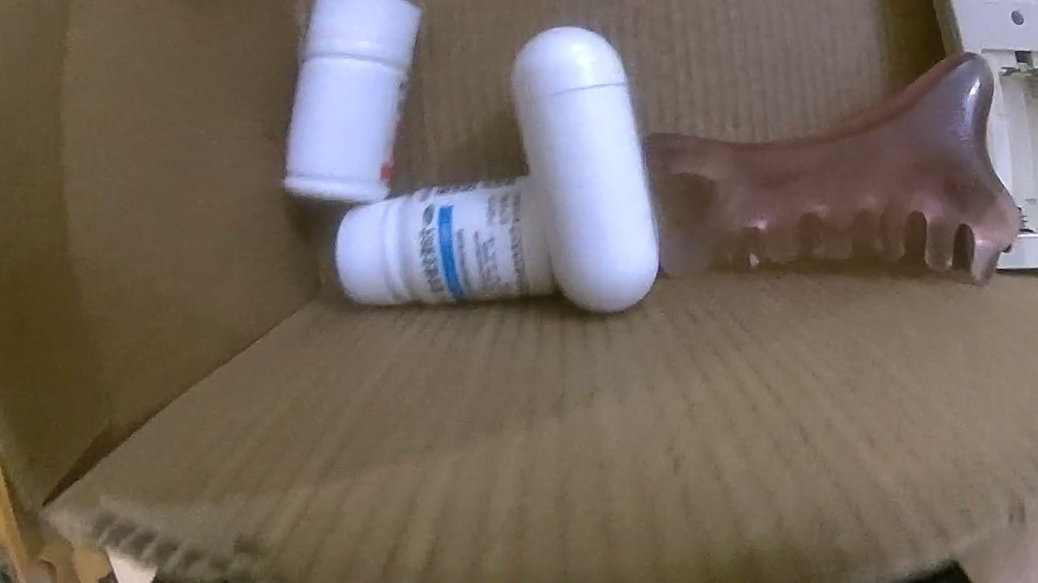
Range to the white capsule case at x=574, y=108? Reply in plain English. About 0.081 m.
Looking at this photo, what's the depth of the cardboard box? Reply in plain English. 0.051 m or so.
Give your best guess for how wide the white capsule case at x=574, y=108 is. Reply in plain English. Roughly 0.020 m.
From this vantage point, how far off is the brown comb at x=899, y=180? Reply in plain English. About 0.098 m from the camera.
